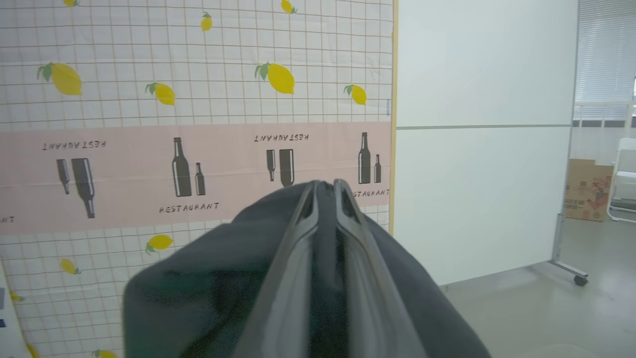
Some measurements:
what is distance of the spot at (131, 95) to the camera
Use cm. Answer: 58.9 cm.
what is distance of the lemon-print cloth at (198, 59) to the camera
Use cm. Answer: 58.2 cm.
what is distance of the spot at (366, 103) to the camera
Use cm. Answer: 71.5 cm.
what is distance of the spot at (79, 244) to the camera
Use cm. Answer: 68.8 cm.
